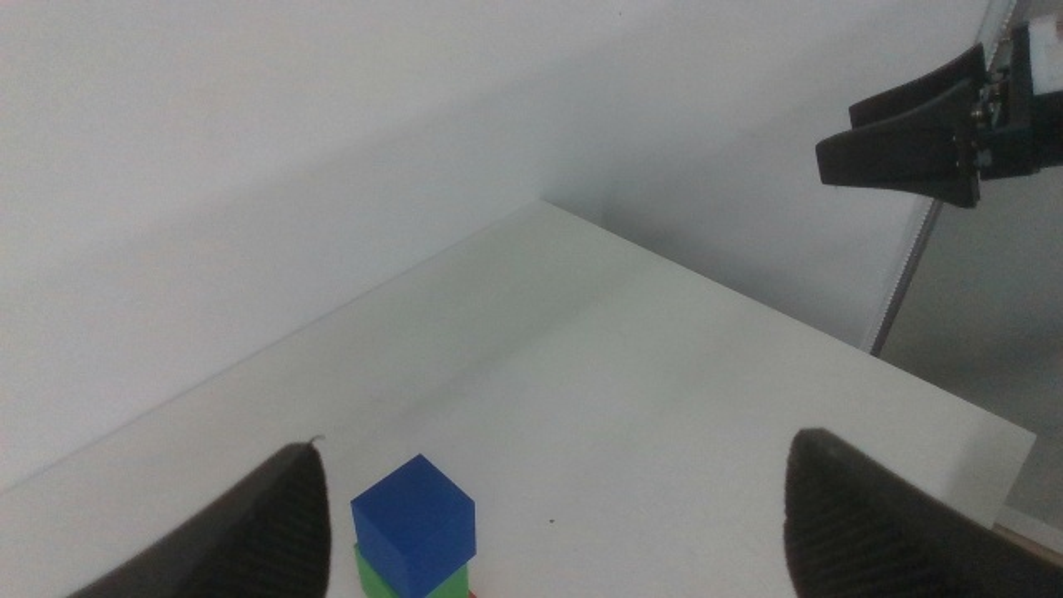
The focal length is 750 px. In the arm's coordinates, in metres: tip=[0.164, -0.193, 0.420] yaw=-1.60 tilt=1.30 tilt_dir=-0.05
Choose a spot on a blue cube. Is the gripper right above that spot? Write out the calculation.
Blue cube: at (416, 519)
Going straight down, the gripper lands: below the picture
Error right in the picture: about -0.061 m
Error up in the picture: about 0.185 m
Picture right, in the arm's axes = (cos(yaw), sin(yaw)) = (cos(-1.60), sin(-1.60)) = (-0.029, -1.000)
Picture up, in the arm's axes = (-sin(yaw), cos(yaw)) = (1.000, -0.029)
Move = error right * picture right + error up * picture up = -0.061 * (-0.029, -1.000) + 0.185 * (1.000, -0.029) = (0.187, 0.056) m
Goal = tip + move = (0.164, -0.193) + (0.187, 0.056) = (0.351, -0.137) m
Length of the move = sqrt(0.187^2 + 0.056^2) = 0.195 m
Lined up (within 0.02 m)? 0.195 >= 0.02, so no
